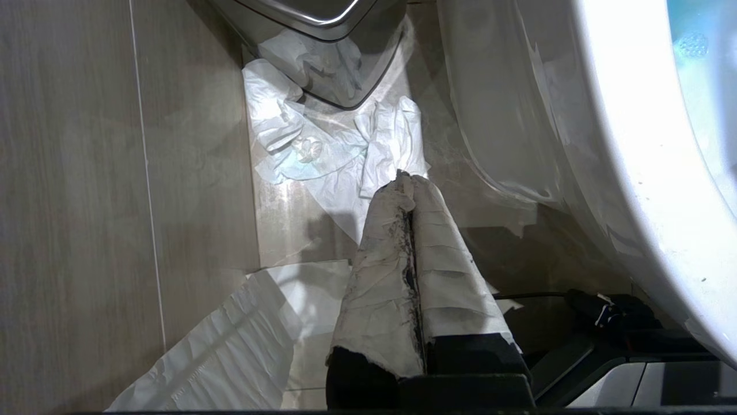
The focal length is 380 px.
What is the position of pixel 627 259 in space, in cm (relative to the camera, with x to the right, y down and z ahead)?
(14.9, 2.7, 21.8)

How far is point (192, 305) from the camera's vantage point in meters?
0.408

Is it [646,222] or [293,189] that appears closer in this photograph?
[646,222]

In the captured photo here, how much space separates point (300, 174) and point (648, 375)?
51.1 centimetres

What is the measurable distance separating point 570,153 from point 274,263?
19.98 inches

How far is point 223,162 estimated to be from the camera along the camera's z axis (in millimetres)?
514

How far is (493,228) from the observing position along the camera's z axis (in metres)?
0.620

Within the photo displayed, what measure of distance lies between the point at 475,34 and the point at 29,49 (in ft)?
1.693

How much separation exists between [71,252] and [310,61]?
1.339ft

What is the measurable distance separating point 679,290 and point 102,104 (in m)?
0.396

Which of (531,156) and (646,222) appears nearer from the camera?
(646,222)

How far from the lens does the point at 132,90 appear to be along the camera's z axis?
1.077ft

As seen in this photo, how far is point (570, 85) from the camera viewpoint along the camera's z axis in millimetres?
207

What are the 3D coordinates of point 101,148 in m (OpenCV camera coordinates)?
(-0.204, -0.048, 0.285)

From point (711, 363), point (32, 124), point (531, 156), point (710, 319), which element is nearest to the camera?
point (710, 319)

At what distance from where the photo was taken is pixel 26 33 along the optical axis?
0.230 metres

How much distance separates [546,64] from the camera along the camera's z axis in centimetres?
22.9

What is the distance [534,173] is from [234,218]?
17.74 inches

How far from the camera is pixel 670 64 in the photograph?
0.182 metres

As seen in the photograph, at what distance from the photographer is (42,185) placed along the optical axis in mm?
233

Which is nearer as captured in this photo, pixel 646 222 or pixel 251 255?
pixel 646 222

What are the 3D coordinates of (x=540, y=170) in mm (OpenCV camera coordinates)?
(251, -61, 554)

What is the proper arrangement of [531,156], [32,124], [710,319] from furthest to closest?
[531,156] > [32,124] > [710,319]
